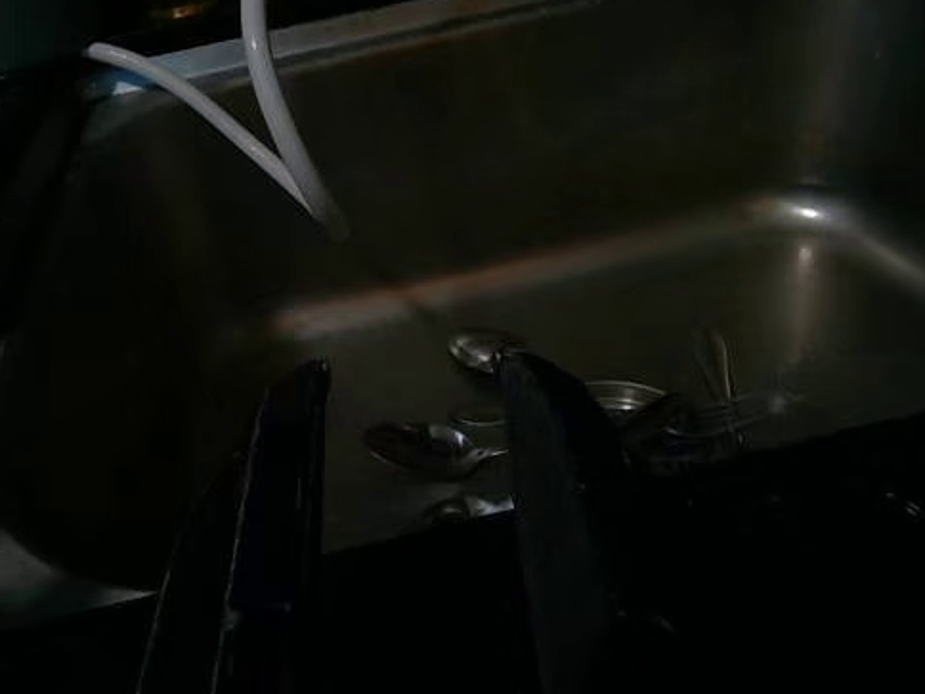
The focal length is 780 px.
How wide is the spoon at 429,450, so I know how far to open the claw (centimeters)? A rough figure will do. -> roughly 3 centimeters
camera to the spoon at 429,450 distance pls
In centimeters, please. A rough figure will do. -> roughly 46 centimeters
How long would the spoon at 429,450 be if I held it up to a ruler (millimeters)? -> roughly 71 millimeters
